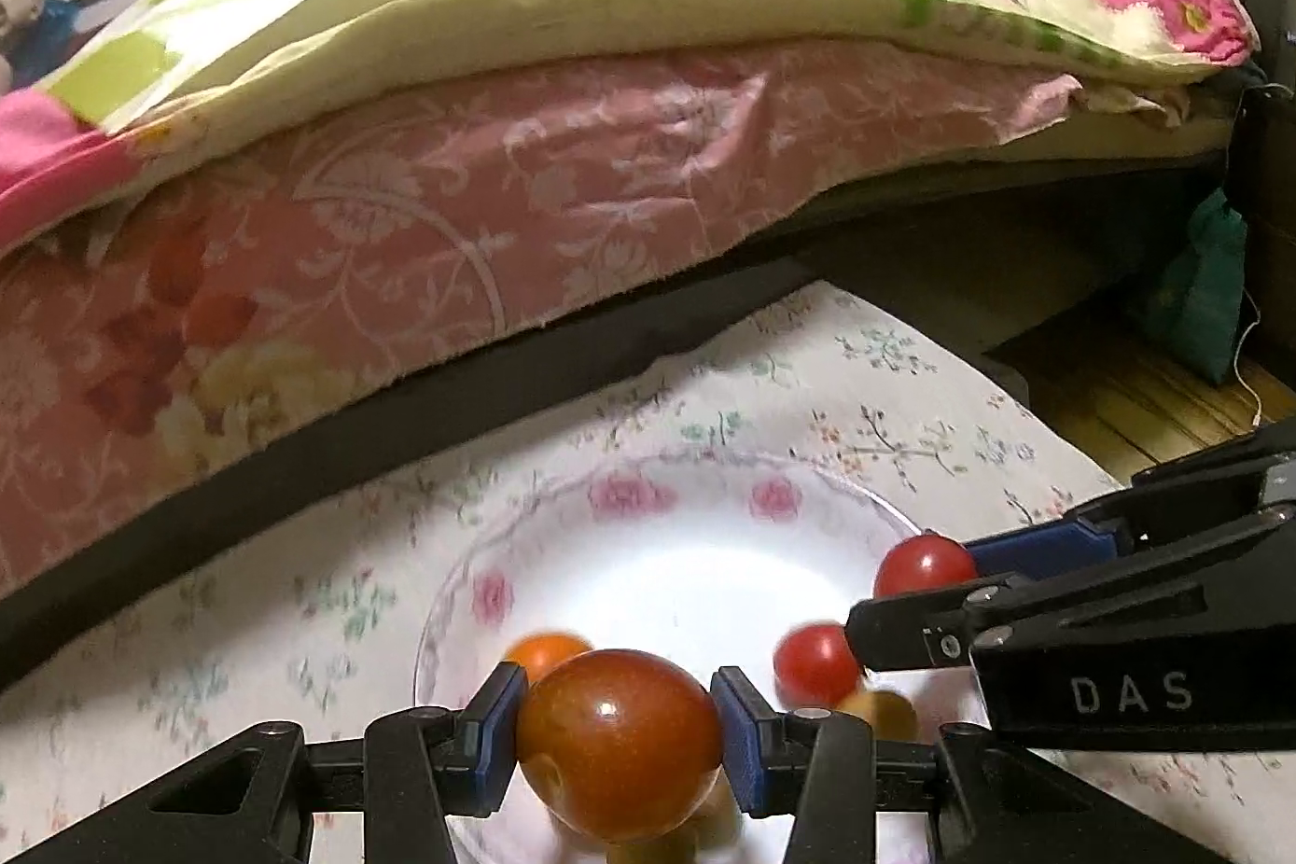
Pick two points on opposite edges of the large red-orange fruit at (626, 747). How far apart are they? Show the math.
True size: about 3.9 cm
Opposite edges: (550, 671), (691, 813)
Size in pixels = sqrt((691 - 550)^2 + (813 - 671)^2) = 200 px
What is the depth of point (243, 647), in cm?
25.2
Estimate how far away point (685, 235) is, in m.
0.308
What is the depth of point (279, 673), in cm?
24.4
